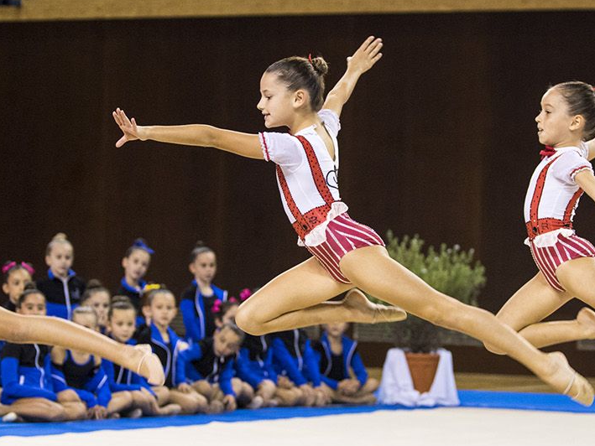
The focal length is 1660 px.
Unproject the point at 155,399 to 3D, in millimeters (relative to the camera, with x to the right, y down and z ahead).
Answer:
(-1024, 1279, 12093)

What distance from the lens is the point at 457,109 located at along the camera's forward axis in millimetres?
15507

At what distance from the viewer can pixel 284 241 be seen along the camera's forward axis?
53.0 feet

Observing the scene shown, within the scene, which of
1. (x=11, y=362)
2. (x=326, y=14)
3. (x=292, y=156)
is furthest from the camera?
(x=326, y=14)

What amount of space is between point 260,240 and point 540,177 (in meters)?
9.43

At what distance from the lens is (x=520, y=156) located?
15.3 metres

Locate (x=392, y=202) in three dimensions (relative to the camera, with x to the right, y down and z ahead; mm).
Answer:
(906, -197, 15826)

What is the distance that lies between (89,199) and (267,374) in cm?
460

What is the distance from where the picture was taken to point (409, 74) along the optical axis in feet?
51.4

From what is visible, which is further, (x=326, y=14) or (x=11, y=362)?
(x=326, y=14)

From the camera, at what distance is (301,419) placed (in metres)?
12.1

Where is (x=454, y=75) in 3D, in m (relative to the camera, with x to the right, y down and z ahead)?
(1.47, -1.39, 15.49)

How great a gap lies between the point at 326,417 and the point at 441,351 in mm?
1558

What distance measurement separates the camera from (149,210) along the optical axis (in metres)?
16.7

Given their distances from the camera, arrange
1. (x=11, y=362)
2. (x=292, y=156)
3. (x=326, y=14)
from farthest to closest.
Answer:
(x=326, y=14) > (x=11, y=362) > (x=292, y=156)

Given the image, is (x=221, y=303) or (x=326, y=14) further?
(x=326, y=14)

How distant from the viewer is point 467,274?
44.6ft

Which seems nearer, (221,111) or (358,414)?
(358,414)

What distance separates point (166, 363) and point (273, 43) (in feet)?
15.5

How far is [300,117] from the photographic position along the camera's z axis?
6648 millimetres

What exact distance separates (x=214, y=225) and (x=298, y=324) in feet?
31.8

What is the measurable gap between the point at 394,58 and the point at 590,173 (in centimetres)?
899

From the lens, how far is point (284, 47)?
16004mm
